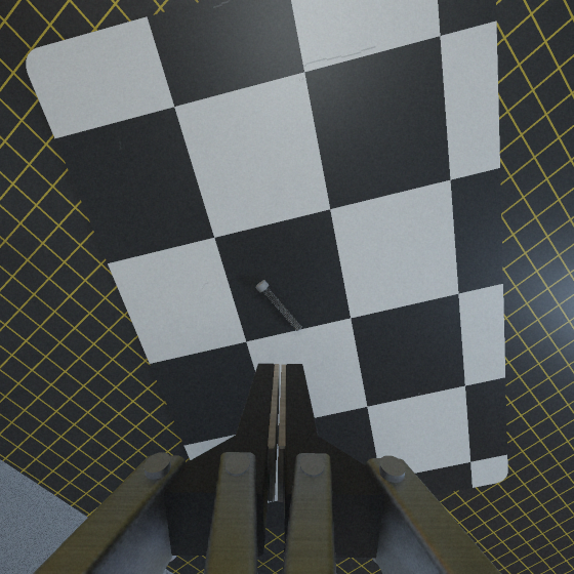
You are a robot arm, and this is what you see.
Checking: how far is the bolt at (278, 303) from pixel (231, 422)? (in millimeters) 84 mm
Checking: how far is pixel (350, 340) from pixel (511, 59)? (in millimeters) 150 mm
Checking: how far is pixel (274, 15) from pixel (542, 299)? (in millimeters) 195 mm
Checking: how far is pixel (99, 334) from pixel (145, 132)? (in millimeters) 109 mm
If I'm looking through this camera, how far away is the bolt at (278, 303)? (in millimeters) 150 mm
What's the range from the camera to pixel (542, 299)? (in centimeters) 16.0 cm
